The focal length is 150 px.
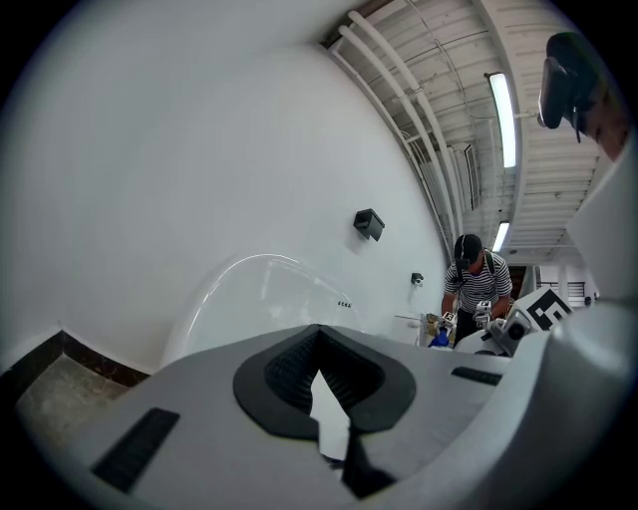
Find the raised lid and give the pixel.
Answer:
(259, 299)

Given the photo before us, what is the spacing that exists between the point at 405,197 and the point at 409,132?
1210 mm

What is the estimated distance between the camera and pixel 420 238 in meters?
1.637

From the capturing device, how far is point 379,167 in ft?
3.677

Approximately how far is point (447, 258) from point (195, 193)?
4253 mm

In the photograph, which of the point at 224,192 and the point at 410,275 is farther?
the point at 410,275

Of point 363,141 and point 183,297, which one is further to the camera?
point 363,141

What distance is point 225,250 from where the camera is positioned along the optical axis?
0.469 m

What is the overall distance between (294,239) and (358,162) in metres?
0.755

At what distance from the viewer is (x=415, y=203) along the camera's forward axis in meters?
1.609

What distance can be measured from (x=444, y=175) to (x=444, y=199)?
40.5cm

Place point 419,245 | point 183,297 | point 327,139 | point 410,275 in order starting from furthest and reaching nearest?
point 419,245
point 410,275
point 327,139
point 183,297

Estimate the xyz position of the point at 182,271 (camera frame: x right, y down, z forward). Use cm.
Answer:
(-43.8, 5.6, 38.0)

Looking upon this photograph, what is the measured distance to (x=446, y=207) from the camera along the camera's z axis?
2.091 metres

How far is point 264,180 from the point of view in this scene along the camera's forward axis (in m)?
0.561

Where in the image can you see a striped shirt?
(478, 284)

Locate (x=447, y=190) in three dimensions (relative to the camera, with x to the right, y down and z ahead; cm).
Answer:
(199.1, -99.5, 184.5)

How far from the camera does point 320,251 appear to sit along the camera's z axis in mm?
724

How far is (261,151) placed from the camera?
0.548 metres
